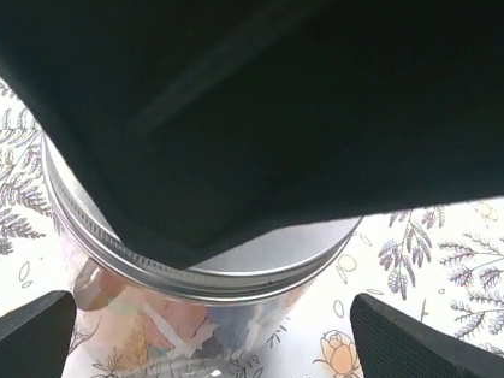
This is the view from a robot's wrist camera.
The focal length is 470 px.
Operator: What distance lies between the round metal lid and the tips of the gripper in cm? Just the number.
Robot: 4.7
